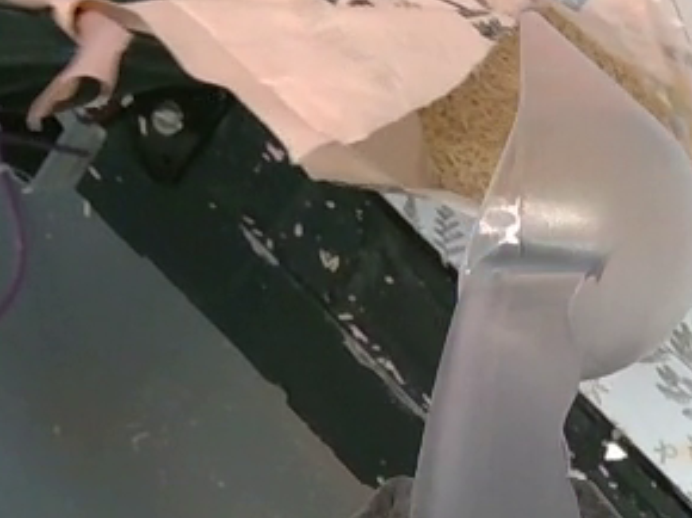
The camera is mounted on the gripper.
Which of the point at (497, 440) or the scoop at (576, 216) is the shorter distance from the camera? point at (497, 440)
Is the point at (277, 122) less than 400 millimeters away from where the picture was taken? yes
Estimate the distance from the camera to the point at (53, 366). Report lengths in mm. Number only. 617
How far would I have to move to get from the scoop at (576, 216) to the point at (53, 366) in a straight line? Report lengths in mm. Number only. 510
